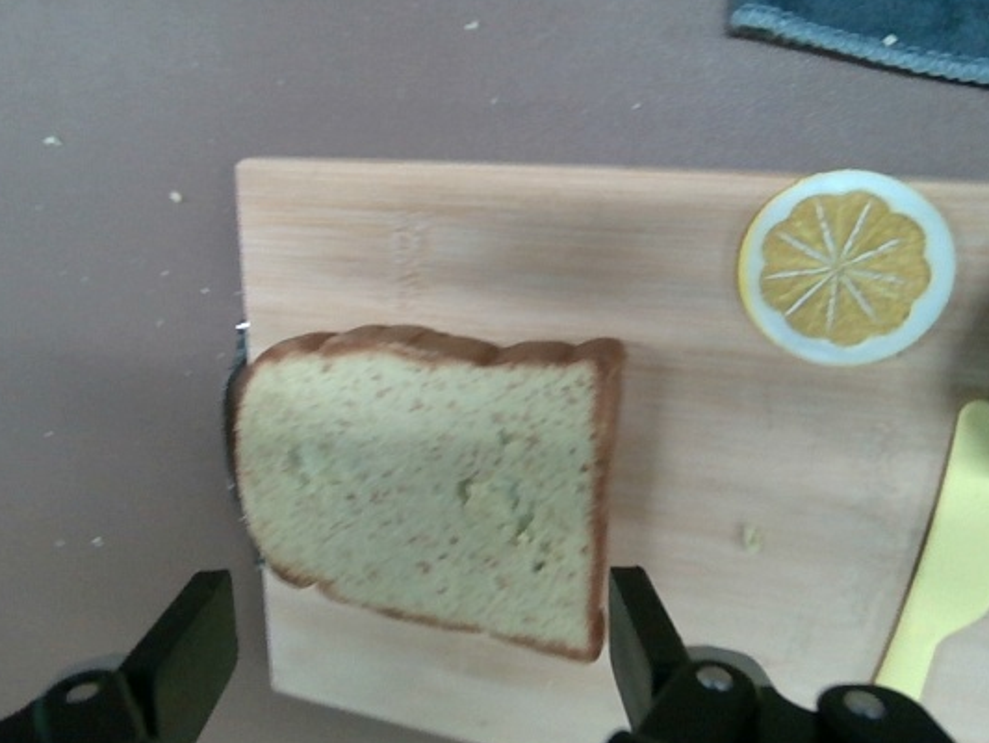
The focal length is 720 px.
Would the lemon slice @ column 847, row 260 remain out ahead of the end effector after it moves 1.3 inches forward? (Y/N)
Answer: Y.
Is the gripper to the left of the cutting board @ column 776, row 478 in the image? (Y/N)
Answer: Y.
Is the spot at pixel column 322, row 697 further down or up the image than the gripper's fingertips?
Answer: In the image, the spot at pixel column 322, row 697 appears further down.
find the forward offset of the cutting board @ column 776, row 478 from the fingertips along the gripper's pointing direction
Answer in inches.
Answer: Something like 2.8 inches.
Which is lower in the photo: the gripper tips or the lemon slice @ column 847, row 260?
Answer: The gripper tips are lower in the photo.
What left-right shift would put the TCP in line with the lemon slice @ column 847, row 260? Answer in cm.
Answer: My estimate is 12.3 centimeters right.
